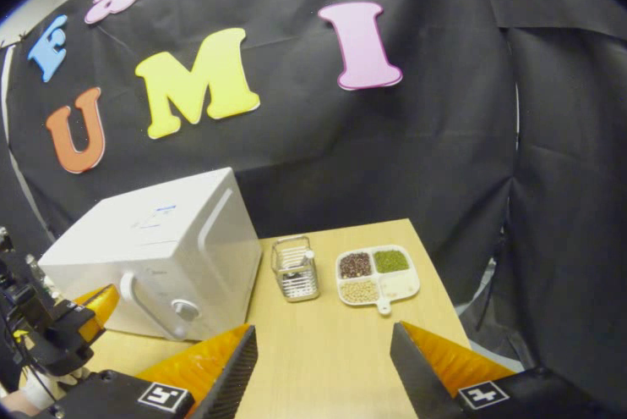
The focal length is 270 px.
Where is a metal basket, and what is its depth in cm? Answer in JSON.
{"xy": [293, 254], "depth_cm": 54.7}
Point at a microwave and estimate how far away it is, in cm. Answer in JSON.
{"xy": [161, 241], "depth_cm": 33.1}
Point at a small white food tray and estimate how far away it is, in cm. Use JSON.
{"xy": [368, 288], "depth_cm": 51.3}
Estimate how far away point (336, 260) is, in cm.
59.1
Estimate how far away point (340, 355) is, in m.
0.40
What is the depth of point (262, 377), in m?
0.38
